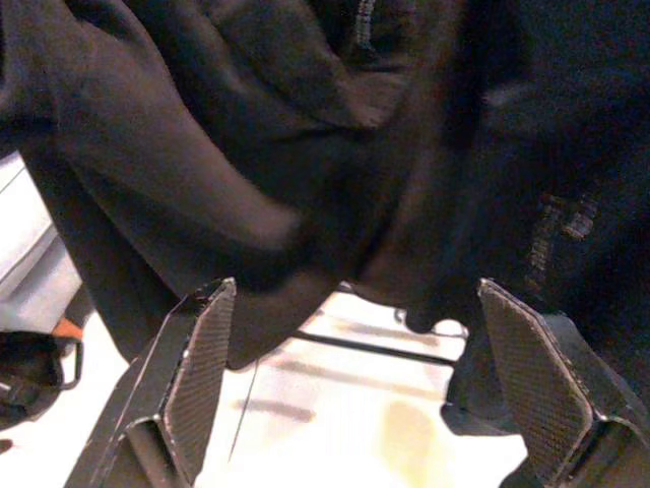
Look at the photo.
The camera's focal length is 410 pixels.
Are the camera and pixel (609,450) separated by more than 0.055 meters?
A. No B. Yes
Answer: B.
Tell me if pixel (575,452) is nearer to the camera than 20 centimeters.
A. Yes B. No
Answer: A.
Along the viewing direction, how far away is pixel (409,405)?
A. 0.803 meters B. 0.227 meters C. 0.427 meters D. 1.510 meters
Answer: A.
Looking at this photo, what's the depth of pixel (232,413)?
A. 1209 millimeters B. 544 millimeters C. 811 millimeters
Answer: C.
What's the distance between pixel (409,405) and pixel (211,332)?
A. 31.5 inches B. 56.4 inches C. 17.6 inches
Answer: A.
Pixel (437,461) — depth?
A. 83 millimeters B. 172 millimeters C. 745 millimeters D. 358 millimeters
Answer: C.
